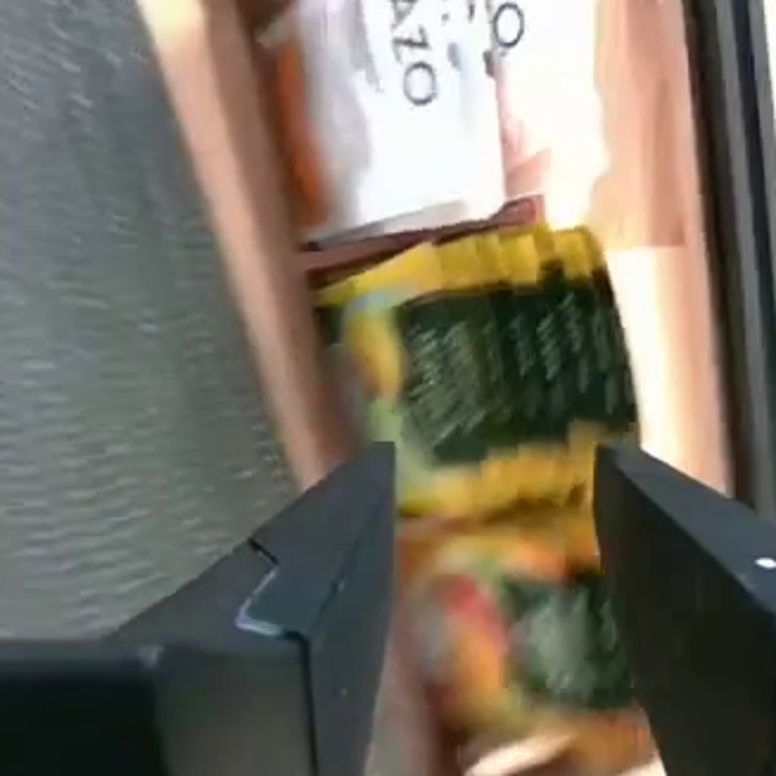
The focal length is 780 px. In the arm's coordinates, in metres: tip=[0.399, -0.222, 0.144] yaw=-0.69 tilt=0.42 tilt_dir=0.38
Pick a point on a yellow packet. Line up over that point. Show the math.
Yellow packet: pixel (499, 392)
Spot straight below the gripper: (406, 426)
Gap right in the picture ≈ 0.020 m
Gap up in the picture ≈ 0.010 m
Picture right, in the arm's axes = (cos(yaw), sin(yaw)) = (cos(-0.69), sin(-0.69)) = (0.771, -0.637)
Picture up, in the arm's axes = (-sin(yaw), cos(yaw)) = (0.637, 0.771)
Move = gap right × picture right + gap up × picture up = 0.020 × (0.771, -0.637) + 0.010 × (0.637, 0.771) = (0.022, -0.005) m
New position = tip + move = (0.399, -0.222) + (0.022, -0.005) = (0.421, -0.227) m
Distance to move = √(0.022² + (-0.005)²) = 0.023 m
Already lined up (within 0.02 m)? 0.023 ≥ 0.02, so no
